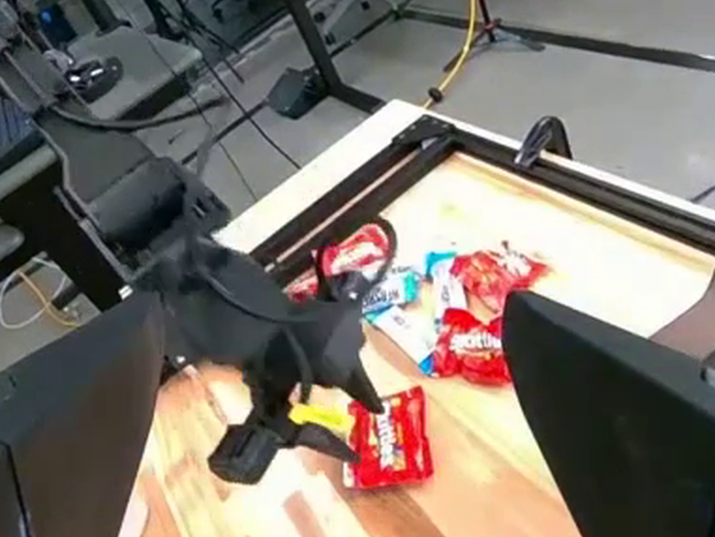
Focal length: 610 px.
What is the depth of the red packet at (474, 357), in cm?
53.9
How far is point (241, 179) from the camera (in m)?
2.639
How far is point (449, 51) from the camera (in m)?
2.698
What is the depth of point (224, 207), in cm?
41.8
